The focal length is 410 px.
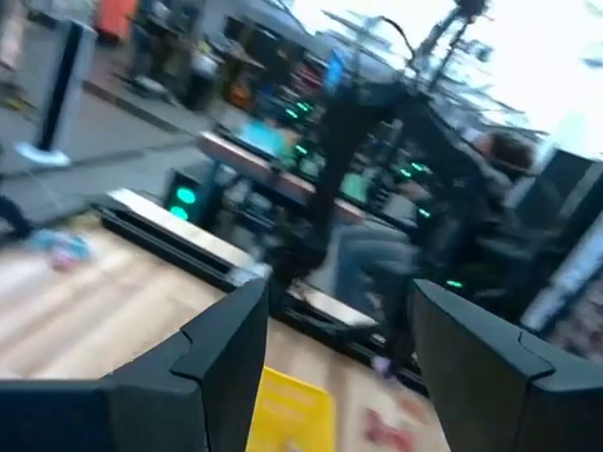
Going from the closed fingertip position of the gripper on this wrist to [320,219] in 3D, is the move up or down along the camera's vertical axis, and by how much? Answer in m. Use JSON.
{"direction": "up", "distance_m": 0.032}

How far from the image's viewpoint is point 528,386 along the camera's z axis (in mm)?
58

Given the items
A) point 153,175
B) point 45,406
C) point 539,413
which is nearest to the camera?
point 45,406

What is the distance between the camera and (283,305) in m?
0.730

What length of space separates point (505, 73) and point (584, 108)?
885 mm

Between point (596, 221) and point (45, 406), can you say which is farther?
point (596, 221)

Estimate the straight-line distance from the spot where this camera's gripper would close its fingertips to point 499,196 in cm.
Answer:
43.0

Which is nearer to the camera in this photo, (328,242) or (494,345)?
(494,345)

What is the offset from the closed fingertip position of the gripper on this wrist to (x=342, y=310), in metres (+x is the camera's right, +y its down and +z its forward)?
(0.074, 0.157, 0.740)

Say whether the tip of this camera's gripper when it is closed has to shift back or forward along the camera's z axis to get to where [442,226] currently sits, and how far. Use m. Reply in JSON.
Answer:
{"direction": "forward", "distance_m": 0.379}

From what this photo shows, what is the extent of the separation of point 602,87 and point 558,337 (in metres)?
2.839

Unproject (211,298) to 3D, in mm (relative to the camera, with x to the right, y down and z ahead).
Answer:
(-153, 123, 695)

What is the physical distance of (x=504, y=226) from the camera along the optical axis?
1.539 feet

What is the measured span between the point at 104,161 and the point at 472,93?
12.505 feet

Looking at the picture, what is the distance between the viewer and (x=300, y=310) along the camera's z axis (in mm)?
751

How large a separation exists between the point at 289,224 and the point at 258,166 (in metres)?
1.049

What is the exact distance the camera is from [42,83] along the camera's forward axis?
3.927 metres

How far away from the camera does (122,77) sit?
530.2 centimetres

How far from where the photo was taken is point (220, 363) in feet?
0.213

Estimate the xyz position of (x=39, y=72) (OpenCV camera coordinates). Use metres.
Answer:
(-2.633, -1.547, 4.097)

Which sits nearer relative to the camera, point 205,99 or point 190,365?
point 190,365

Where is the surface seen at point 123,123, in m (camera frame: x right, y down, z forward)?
(-1.831, -1.055, 4.206)

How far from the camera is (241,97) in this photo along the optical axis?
5.320m

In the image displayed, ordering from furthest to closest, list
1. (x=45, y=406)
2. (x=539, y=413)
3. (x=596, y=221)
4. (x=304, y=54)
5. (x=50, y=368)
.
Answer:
(x=304, y=54)
(x=596, y=221)
(x=50, y=368)
(x=539, y=413)
(x=45, y=406)

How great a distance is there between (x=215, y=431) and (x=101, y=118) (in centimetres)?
455.9

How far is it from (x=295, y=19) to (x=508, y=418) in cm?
540.7

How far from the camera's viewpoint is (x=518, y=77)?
4.351m
